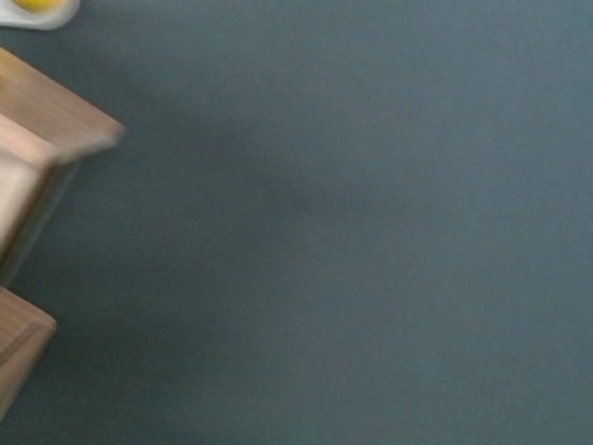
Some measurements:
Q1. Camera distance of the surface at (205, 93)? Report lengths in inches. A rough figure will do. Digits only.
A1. 25

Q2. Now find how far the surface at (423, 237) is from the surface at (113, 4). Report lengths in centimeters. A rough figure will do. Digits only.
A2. 36

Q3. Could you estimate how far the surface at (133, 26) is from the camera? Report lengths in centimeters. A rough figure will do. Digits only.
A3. 63

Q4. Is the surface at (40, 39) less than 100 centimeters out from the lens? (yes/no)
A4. Yes.

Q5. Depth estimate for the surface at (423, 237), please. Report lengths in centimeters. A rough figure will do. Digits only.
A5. 68

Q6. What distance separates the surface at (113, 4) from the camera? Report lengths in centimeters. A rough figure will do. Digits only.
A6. 62

